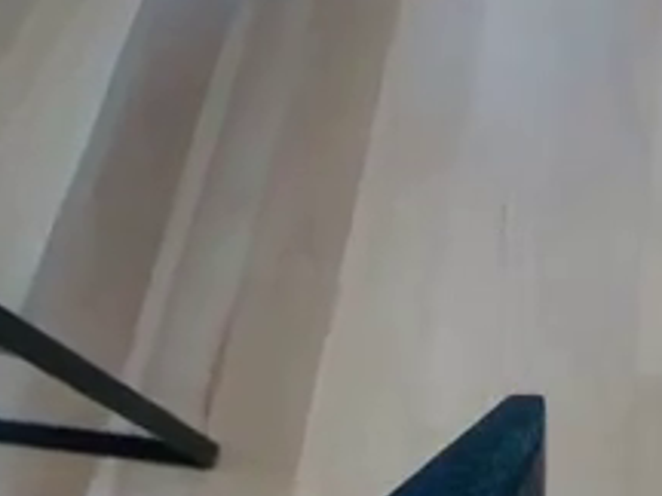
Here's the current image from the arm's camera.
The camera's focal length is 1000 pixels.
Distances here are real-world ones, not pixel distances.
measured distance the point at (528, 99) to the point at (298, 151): 5 inches.
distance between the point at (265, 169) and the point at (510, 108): 5 inches.
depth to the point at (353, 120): 20 inches.
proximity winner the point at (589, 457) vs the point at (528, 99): The point at (589, 457).
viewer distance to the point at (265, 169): 20 inches.
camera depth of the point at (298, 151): 20 inches.
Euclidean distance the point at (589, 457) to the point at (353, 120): 8 inches.
